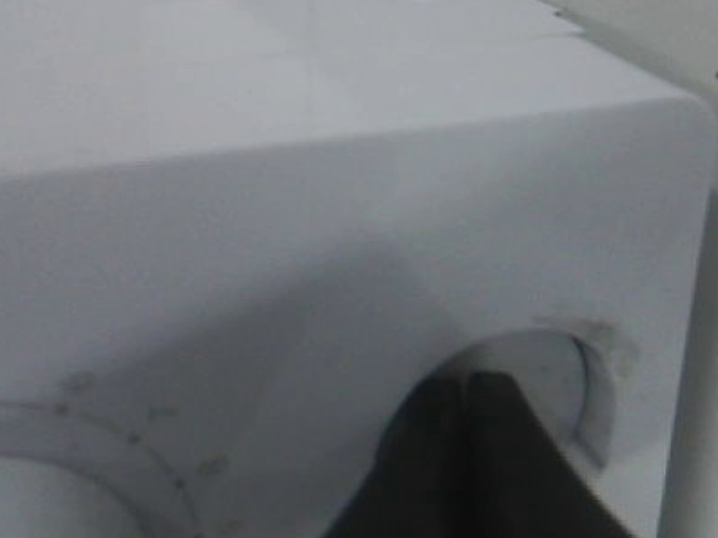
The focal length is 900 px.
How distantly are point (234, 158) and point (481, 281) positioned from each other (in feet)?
0.11

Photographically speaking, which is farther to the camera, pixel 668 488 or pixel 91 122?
pixel 668 488

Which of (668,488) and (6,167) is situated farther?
(668,488)

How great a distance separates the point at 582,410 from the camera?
0.12m

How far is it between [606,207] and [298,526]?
0.05 meters

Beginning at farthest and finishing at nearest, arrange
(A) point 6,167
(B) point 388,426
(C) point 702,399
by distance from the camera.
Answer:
(C) point 702,399 → (B) point 388,426 → (A) point 6,167

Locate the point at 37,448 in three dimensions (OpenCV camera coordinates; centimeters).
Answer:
(-3.2, 1.8, 9.6)

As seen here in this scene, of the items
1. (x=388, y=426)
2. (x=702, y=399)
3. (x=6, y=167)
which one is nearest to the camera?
(x=6, y=167)

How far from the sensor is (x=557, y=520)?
8.3 cm

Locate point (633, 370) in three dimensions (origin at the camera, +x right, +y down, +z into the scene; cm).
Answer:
(3.7, 1.4, 12.2)

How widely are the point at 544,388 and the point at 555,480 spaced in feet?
0.09

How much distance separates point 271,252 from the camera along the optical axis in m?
0.10

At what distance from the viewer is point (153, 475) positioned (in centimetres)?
10.1

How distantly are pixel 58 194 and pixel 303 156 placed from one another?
0.079ft

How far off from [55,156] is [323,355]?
3.5cm

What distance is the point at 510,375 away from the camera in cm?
11.5

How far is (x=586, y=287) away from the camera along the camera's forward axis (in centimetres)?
11.3

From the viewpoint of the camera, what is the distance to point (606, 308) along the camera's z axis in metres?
0.12

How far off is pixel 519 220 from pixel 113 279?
0.05 meters

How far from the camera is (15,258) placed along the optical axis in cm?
9.0

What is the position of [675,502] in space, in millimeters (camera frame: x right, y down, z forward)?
(55, 41, 158)

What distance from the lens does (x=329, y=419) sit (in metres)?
0.11

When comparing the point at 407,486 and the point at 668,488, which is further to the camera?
the point at 668,488
